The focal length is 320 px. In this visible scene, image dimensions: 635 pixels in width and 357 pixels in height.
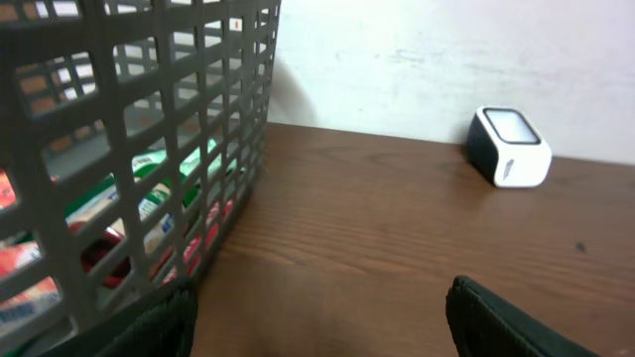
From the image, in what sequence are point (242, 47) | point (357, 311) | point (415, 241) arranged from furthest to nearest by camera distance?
point (415, 241)
point (357, 311)
point (242, 47)

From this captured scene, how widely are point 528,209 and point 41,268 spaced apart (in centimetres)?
50.8

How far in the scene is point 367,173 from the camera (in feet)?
1.612

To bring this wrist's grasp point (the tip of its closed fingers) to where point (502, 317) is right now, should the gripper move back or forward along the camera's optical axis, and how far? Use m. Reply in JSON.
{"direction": "back", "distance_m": 0.026}

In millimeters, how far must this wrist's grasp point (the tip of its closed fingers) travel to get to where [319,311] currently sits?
201

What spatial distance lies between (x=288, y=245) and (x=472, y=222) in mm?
236

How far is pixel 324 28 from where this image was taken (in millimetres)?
536

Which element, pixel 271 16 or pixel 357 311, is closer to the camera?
pixel 357 311

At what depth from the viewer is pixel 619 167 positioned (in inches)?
23.34

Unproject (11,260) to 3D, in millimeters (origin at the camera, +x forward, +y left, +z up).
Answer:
(212, 204, -54)

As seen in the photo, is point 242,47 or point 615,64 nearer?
point 242,47

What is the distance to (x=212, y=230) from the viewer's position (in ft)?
0.936

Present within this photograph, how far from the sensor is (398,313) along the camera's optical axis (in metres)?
0.284

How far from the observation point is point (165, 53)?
139 mm

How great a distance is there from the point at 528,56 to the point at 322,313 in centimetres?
53.1

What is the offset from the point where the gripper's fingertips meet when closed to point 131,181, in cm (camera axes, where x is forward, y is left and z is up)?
(4.2, 8.0, 3.2)

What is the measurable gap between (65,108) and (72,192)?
1.12 inches

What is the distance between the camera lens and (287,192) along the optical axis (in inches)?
16.75

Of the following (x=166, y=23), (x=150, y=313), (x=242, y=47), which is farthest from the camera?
(x=242, y=47)

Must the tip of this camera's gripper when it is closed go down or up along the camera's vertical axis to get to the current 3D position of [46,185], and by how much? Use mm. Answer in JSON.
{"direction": "up", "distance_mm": 32}

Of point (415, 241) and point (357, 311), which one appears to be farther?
point (415, 241)

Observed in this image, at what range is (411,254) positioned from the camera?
34.9 cm

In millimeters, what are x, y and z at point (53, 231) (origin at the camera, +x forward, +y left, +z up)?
(103, 86, -17)

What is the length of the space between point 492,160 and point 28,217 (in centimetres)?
52.3

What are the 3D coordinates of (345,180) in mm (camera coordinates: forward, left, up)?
(466, -37, -3)

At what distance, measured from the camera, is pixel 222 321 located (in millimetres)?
262

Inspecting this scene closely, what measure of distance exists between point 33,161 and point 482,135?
1.759ft
